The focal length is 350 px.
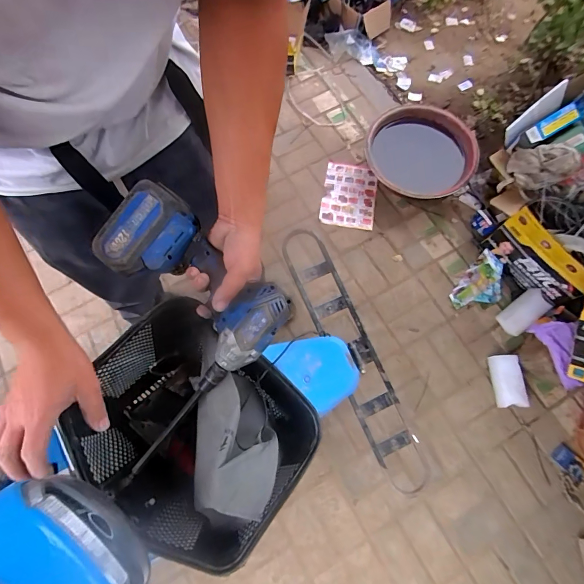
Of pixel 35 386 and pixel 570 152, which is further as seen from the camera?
pixel 570 152

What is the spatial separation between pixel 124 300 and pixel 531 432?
47.87 inches

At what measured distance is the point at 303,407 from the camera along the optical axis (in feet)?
1.557

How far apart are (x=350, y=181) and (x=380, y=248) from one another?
12.10 inches

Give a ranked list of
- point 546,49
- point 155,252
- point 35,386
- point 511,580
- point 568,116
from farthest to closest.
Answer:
point 546,49 → point 568,116 → point 511,580 → point 155,252 → point 35,386

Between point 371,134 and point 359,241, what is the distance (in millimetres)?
398

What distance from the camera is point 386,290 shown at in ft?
3.994

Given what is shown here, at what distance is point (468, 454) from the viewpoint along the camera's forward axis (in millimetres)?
1035

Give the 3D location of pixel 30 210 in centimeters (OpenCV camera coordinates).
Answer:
(-37.1, -11.6, 49.5)

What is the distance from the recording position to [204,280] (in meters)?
0.430

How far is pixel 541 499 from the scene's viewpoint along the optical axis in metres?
1.012

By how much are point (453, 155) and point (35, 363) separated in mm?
1400

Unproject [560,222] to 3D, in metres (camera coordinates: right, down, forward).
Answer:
(0.814, -0.211, 1.056)

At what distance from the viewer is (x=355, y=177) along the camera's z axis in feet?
4.471

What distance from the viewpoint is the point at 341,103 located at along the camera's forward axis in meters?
1.482

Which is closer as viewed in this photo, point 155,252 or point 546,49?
point 155,252

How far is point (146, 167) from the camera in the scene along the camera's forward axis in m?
0.528

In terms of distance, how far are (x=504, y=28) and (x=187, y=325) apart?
6.611ft

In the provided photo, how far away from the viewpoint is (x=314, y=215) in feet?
4.407

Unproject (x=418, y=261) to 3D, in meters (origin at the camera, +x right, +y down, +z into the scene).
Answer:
(0.456, -0.111, 1.263)

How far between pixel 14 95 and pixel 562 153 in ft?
4.191

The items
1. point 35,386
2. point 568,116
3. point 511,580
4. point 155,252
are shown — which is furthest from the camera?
point 568,116

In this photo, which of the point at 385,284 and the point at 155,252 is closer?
the point at 155,252
